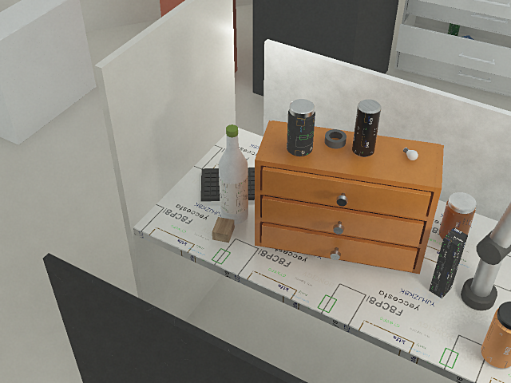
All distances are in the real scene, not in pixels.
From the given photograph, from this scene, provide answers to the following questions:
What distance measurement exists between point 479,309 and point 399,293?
0.190m

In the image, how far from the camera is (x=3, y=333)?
7.619 ft

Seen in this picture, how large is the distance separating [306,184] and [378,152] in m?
0.191

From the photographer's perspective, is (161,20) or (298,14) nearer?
(161,20)

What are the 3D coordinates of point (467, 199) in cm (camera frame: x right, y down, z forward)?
(54.3, 2.1, 172.1)

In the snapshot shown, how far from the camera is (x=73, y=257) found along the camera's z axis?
8.463 ft

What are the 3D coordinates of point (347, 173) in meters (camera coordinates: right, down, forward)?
(0.212, -0.041, 1.542)

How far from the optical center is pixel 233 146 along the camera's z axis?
5.508 ft

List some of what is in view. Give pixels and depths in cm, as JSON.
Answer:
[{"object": "jar", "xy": [300, 128], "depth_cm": 152.2}]

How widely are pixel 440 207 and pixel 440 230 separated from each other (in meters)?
0.117

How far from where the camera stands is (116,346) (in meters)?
1.644

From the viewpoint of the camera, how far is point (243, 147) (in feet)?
6.825

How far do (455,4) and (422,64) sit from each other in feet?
1.600

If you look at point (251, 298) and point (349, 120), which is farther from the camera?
point (251, 298)

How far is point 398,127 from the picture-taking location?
211.8 centimetres

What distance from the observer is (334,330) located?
2333 millimetres

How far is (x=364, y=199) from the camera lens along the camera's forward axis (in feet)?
5.134
